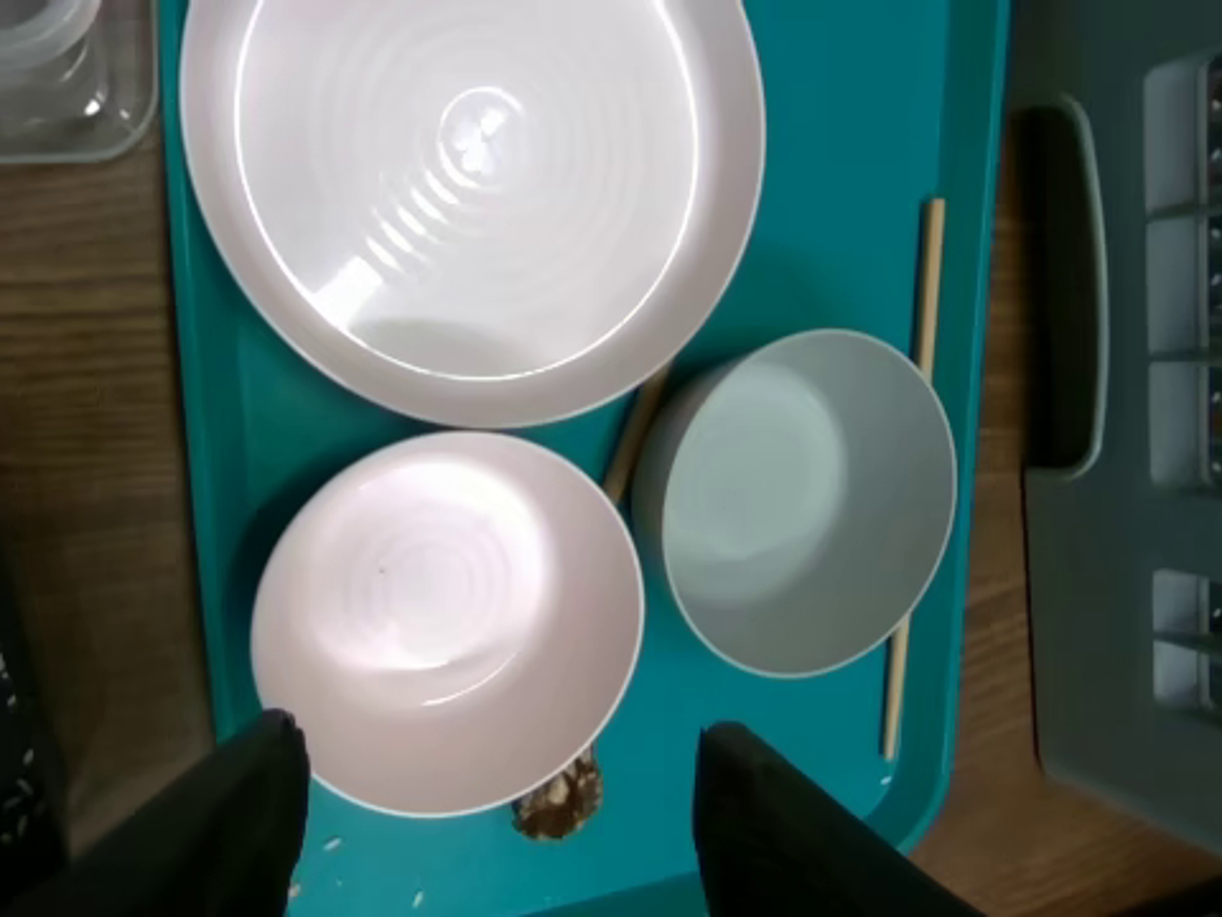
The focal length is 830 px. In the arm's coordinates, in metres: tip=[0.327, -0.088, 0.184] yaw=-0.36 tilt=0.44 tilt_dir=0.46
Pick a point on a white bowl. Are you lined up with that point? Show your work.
White bowl: pixel (477, 161)
Going straight down, the gripper lands at: (334, 502)
Error right in the picture ≈ 0.050 m
Error up in the picture ≈ 0.106 m
Picture right, in the arm's axes = (cos(yaw), sin(yaw)) = (cos(-0.36), sin(-0.36)) = (0.936, -0.352)
Picture up, in the arm's axes = (-sin(yaw), cos(yaw)) = (0.352, 0.936)
Move = error right × picture right + error up × picture up = 0.050 × (0.936, -0.352) + 0.106 × (0.352, 0.936) = (0.084, 0.082) m
Goal = tip + move = (0.327, -0.088) + (0.084, 0.082) = (0.411, -0.006) m
Length of the move = √(0.084² + 0.082²) = 0.117 m
Lined up (within 0.02 m)? 0.117 ≥ 0.02, so no
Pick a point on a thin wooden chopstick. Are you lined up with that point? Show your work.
Thin wooden chopstick: pixel (935, 215)
Going straight down, the gripper lands at: (334, 502)
Error right in the picture ≈ 0.239 m
Error up in the picture ≈ 0.102 m
Picture right, in the arm's axes = (cos(yaw), sin(yaw)) = (cos(-0.36), sin(-0.36)) = (0.936, -0.352)
Picture up, in the arm's axes = (-sin(yaw), cos(yaw)) = (0.352, 0.936)
Move = error right × picture right + error up × picture up = 0.239 × (0.936, -0.352) + 0.102 × (0.352, 0.936) = (0.260, 0.011) m
Goal = tip + move = (0.327, -0.088) + (0.260, 0.011) = (0.587, -0.077) m
Length of the move = √(0.260² + 0.011²) = 0.260 m
Lined up (within 0.02 m)? 0.260 ≥ 0.02, so no
